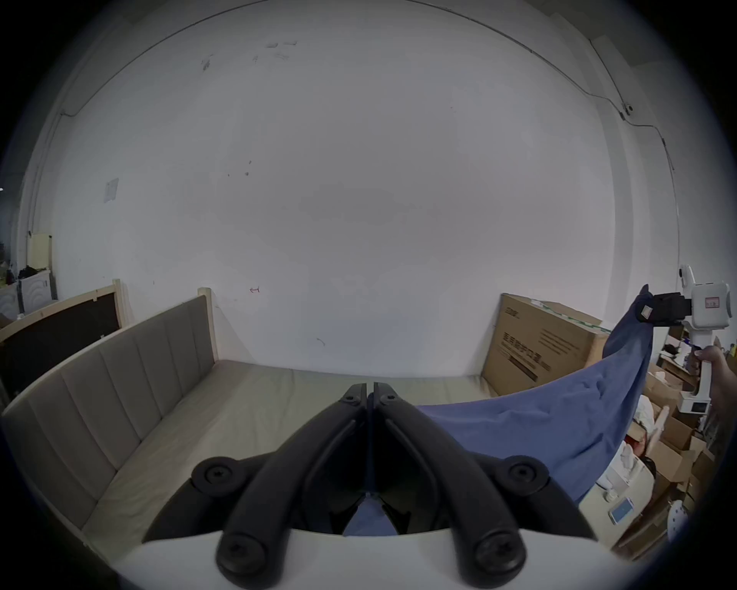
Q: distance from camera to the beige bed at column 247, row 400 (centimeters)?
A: 73.6
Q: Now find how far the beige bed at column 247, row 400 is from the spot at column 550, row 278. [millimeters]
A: 1744
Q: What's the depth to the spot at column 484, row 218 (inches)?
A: 37.5
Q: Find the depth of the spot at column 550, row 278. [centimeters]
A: 105.8
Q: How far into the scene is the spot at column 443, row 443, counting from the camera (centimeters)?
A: 5.8
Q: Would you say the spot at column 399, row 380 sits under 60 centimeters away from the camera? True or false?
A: false
